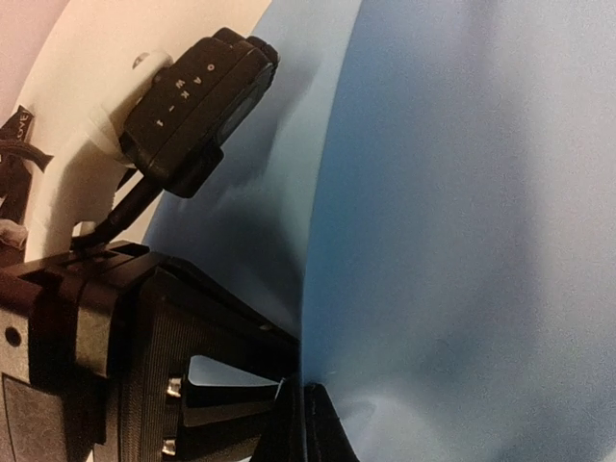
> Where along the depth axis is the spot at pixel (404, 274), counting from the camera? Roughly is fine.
It's roughly 0.11 metres from the lens.
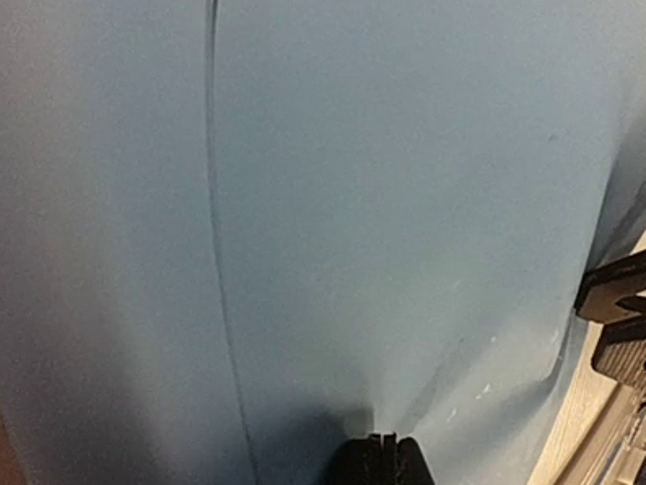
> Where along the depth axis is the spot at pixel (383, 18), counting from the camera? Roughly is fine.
It's roughly 0.07 metres from the lens.
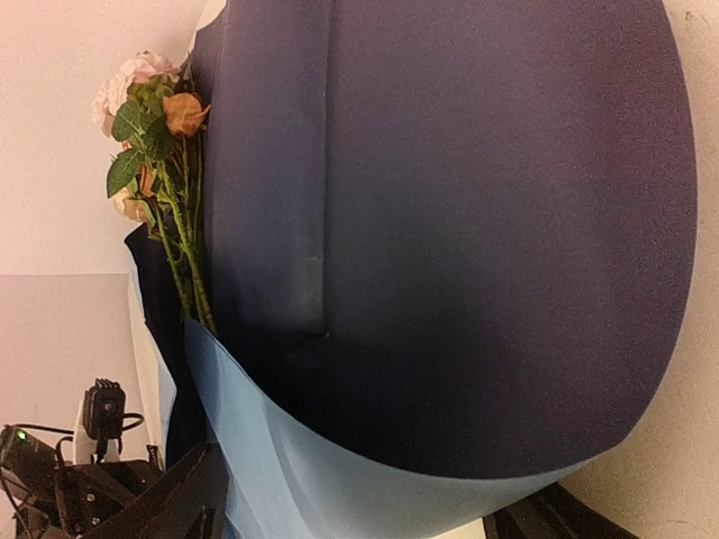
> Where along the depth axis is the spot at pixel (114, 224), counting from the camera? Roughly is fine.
It's roughly 0.71 metres from the lens.
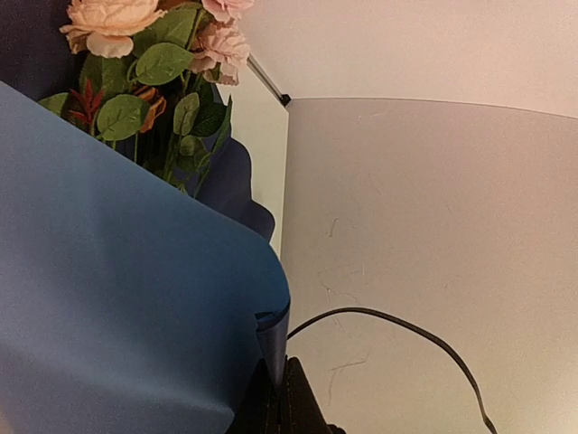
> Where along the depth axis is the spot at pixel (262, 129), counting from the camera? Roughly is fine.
It's roughly 0.54 metres from the lens.
